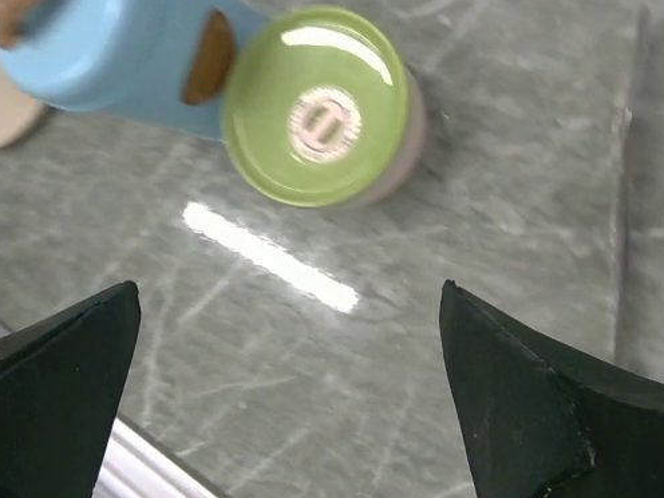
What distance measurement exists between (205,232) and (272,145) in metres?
0.13

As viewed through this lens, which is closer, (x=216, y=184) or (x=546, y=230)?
(x=546, y=230)

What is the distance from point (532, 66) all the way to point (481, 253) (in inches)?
4.74

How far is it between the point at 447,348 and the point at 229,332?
0.29 meters

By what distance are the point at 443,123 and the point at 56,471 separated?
0.996 feet

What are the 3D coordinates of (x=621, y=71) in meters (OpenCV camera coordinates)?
(0.169, -0.104, 0.311)

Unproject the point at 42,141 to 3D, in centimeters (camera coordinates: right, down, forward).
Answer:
(-26.9, -10.0, 47.0)

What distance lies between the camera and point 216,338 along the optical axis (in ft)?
1.36

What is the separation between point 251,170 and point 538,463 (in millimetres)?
259

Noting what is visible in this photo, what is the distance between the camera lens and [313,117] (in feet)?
1.00

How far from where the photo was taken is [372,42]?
28.5 cm

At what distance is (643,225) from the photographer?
0.31 metres

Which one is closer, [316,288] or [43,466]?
[43,466]

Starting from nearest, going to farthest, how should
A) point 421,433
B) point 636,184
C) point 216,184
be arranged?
point 636,184
point 421,433
point 216,184

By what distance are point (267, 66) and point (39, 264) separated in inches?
12.37

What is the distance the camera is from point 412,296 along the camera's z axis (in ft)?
1.18

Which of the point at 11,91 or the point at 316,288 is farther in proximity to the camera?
the point at 11,91

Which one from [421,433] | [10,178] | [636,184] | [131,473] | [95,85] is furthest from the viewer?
[10,178]

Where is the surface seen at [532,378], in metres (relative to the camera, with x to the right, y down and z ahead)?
(0.033, 0.021, 0.090)

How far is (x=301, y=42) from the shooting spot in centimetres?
30.3

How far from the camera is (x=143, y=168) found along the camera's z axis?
431 mm

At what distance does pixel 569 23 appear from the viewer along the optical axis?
31.9 cm

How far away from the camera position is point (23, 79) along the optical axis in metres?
0.26
